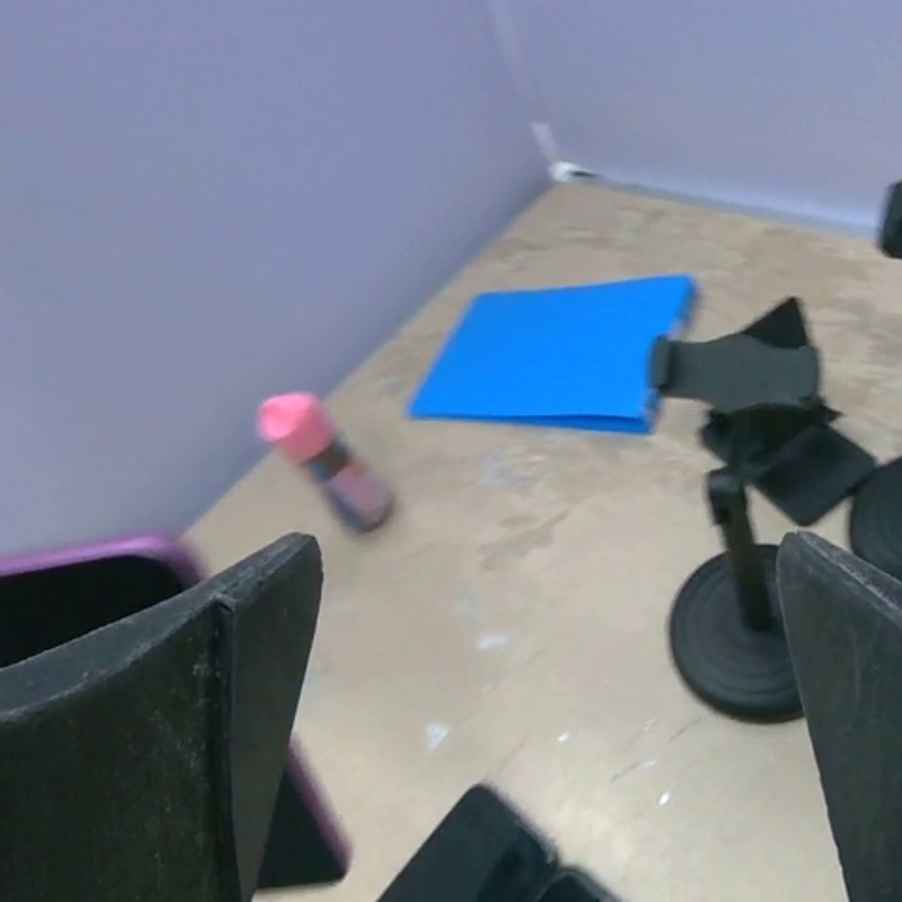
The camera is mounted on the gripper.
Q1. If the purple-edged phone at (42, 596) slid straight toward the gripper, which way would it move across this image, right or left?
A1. right

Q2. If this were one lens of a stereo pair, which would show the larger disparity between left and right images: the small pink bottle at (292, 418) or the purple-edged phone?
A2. the purple-edged phone

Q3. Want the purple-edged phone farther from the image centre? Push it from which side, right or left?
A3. right

